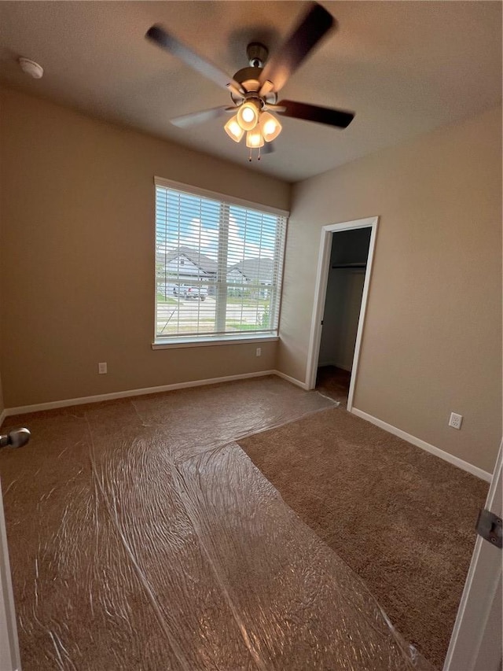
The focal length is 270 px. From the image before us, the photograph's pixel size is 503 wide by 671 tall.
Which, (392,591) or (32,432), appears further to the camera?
(32,432)

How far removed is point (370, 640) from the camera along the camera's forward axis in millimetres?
1107

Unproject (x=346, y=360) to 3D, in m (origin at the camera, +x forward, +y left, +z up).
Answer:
(4.88, -1.69, -0.45)

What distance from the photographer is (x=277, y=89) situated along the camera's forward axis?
57.6 inches

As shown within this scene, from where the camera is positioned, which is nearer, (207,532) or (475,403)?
(207,532)

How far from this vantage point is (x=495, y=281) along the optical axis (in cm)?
206

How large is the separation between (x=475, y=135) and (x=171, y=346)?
11.1 ft

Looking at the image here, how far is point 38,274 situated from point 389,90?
3.16m

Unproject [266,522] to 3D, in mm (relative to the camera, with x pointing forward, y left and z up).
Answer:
(1618, -91, -1108)

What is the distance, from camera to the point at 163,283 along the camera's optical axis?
3152mm

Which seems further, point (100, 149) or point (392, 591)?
point (100, 149)

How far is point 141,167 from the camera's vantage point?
279 centimetres

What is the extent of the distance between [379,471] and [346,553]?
0.85 meters

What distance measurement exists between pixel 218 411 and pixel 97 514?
1456 millimetres

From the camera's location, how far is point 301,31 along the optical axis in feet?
3.75

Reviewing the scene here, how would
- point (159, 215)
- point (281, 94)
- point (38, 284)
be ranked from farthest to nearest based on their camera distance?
1. point (159, 215)
2. point (38, 284)
3. point (281, 94)

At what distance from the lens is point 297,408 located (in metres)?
3.13

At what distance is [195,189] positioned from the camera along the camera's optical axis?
309cm

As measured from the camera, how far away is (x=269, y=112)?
6.05ft

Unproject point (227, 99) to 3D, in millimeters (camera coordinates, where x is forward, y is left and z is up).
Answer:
(2150, 189, 1857)

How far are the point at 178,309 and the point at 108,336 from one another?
2.73ft

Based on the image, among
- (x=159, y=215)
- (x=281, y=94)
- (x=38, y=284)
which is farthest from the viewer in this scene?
(x=159, y=215)

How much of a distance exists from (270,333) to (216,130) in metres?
2.54
